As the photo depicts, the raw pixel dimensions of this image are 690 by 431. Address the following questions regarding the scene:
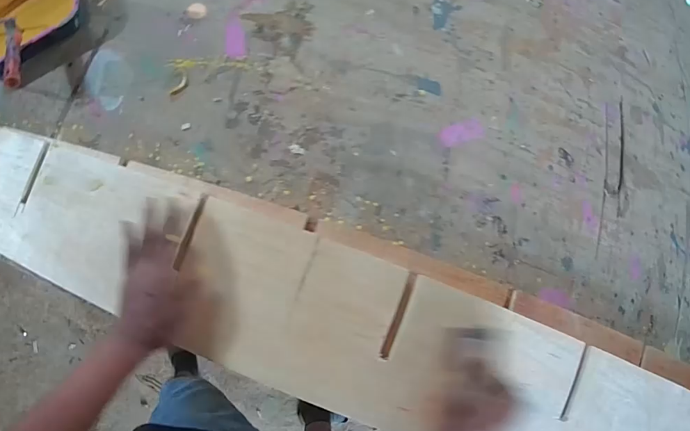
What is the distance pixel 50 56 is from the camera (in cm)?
62.5

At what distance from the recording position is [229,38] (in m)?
0.640

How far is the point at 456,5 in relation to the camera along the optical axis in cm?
68.9

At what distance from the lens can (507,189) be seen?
0.617m

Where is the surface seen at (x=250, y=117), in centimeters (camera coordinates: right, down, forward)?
(-13.5, -14.6, 61.2)

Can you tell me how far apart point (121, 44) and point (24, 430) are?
63.6cm

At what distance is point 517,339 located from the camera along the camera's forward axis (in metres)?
0.517

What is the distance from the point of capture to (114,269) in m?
0.511

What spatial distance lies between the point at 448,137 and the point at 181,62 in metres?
0.437

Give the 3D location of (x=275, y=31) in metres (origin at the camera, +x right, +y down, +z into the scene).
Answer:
(-0.098, -0.303, 0.653)

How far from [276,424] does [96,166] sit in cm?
105.6

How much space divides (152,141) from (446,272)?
46.9 centimetres

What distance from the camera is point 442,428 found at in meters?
0.470

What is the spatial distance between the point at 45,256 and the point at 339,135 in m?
0.472

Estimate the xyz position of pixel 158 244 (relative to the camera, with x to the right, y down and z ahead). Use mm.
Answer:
(-227, 35, 486)

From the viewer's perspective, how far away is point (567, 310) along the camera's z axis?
1.877ft

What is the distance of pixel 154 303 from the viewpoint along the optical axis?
0.454 metres
